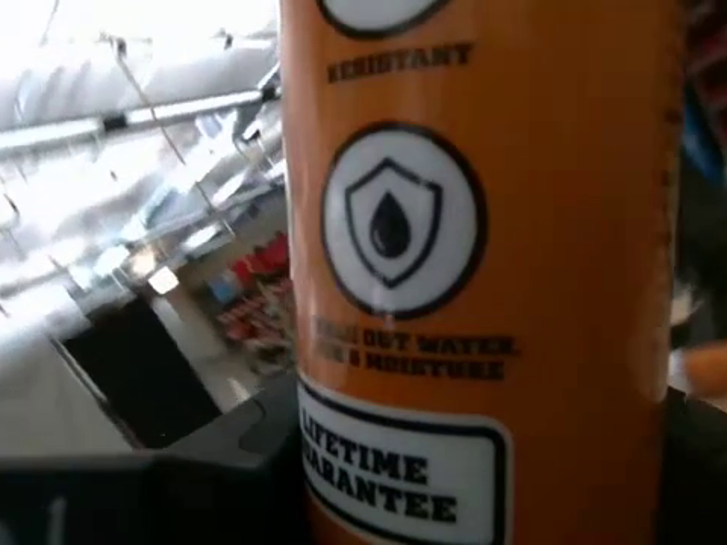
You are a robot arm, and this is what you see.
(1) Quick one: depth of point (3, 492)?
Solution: Its depth is about 0.04 meters.
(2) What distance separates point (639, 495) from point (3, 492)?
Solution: Approximately 0.06 meters.
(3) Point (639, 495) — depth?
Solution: Approximately 0.06 meters.
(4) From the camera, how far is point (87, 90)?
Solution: Maybe 3.27 meters.
